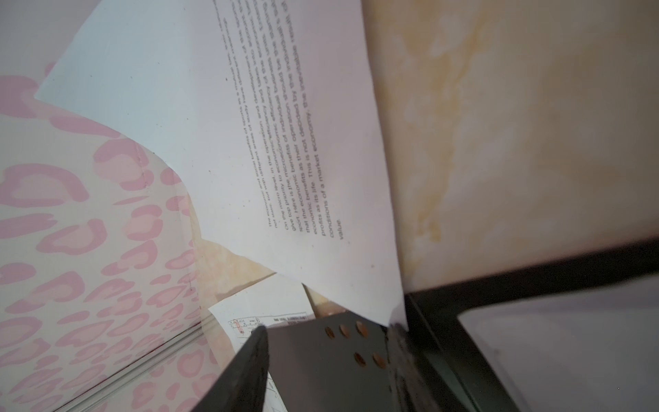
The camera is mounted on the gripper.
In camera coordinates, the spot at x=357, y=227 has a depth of 0.100 meters.
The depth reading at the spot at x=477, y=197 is 0.064 meters.
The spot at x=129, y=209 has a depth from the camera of 0.311 meters.
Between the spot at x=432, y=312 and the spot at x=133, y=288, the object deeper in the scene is the spot at x=133, y=288.
